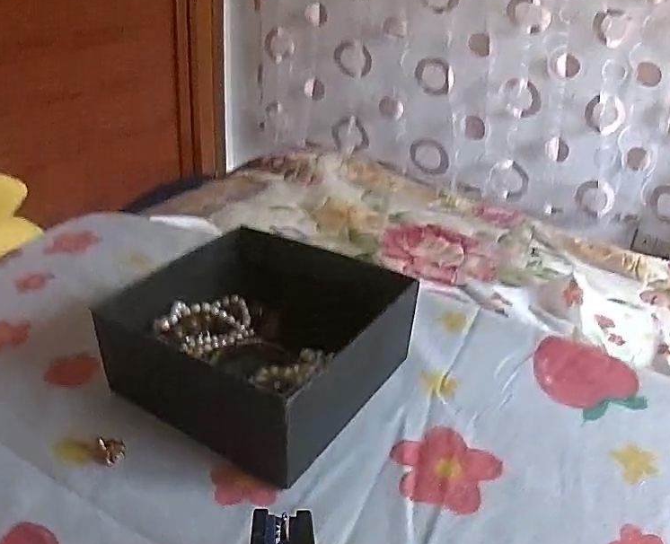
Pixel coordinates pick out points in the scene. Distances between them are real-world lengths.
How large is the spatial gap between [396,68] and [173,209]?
1246 mm

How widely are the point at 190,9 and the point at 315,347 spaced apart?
1.225m

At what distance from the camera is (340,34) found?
206.4 centimetres

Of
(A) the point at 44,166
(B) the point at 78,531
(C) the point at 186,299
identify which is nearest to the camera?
(B) the point at 78,531

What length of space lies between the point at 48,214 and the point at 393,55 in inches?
57.67

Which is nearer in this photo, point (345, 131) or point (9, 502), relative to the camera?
point (9, 502)

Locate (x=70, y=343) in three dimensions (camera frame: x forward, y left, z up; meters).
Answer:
(0.333, 0.173, -0.042)

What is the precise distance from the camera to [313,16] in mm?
2070

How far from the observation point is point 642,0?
1.541 m

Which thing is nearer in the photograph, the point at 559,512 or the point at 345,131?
the point at 559,512

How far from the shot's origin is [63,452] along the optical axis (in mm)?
247

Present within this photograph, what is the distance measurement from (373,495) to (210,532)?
0.077 metres

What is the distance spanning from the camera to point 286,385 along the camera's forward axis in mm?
277

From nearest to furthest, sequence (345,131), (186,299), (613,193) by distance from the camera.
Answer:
(186,299)
(613,193)
(345,131)

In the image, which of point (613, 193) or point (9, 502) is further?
point (613, 193)

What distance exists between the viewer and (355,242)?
1130 millimetres

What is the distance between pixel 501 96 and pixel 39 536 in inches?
79.76

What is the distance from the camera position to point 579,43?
171.5 cm

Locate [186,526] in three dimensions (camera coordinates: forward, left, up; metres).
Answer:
(0.215, 0.064, -0.109)

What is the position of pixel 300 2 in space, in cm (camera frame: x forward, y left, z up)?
(206.6, 11.2, 111.1)

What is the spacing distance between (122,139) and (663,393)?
1.177 meters

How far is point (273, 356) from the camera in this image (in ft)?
0.997

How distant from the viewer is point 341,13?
202.2 cm
